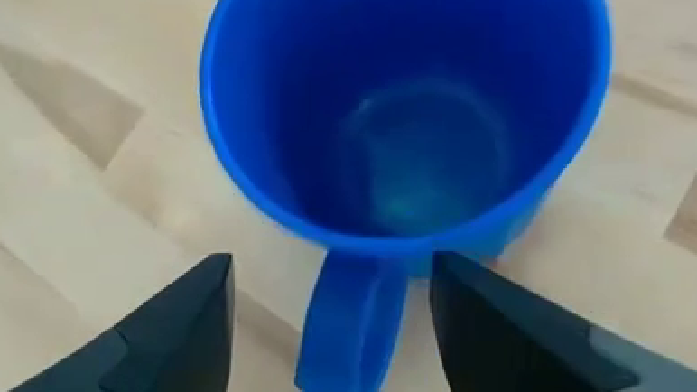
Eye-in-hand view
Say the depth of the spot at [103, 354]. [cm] around 6.6 cm
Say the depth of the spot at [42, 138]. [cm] around 24.7 cm
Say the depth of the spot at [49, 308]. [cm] around 22.6 cm
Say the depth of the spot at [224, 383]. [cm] around 9.5 cm
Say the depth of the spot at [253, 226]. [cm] around 21.7 cm
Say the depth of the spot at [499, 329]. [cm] around 8.1 cm
